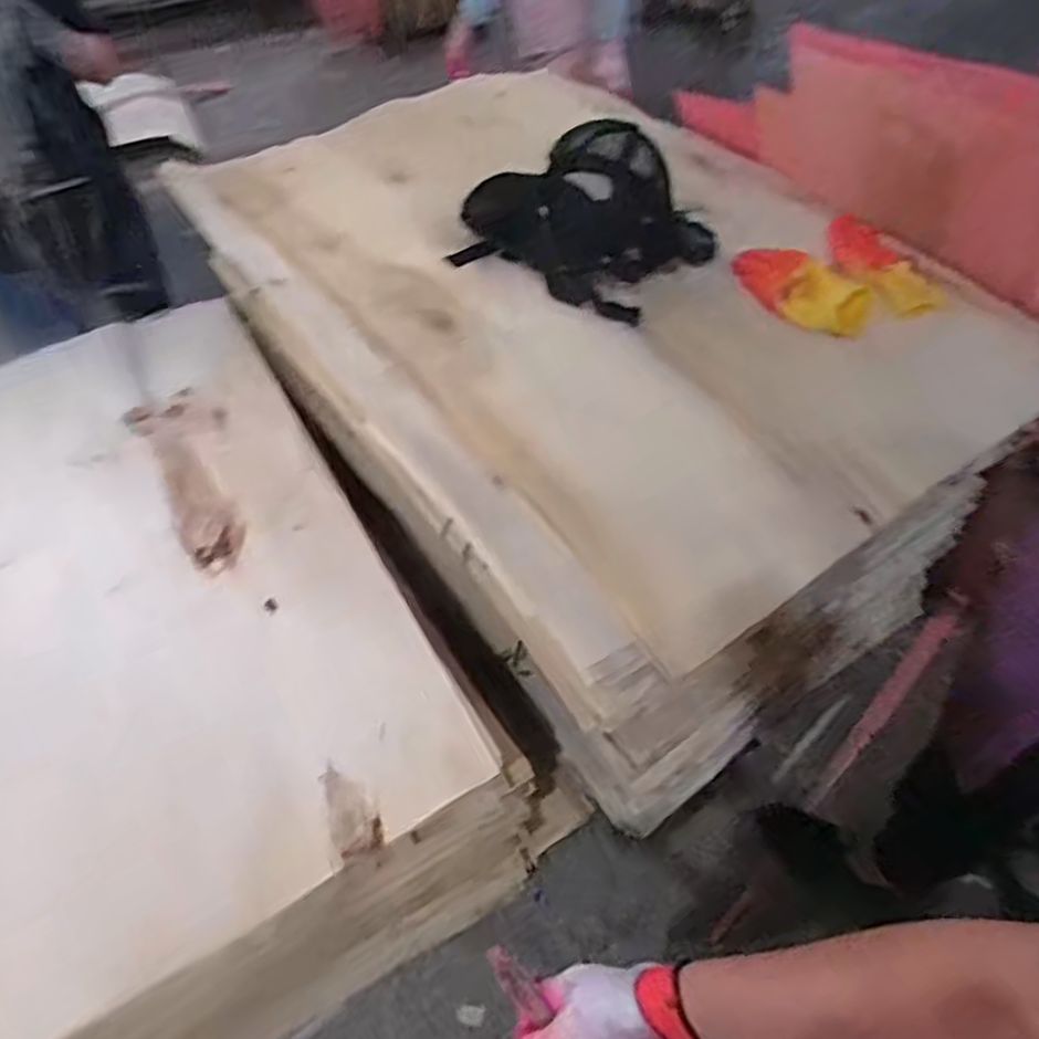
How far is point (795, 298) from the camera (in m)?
1.029
